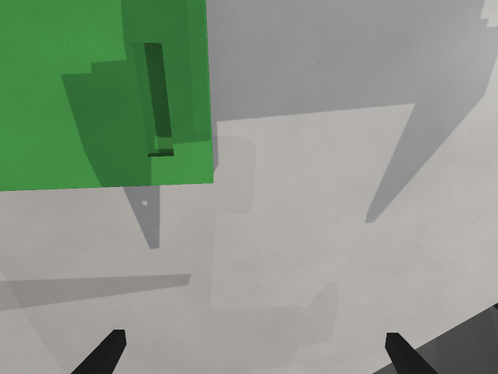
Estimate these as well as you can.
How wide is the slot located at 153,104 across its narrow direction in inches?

0.4 in

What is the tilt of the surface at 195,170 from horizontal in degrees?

0 degrees

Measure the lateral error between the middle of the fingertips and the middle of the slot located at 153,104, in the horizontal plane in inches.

3.4 in

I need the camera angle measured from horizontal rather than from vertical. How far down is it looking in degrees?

62 degrees

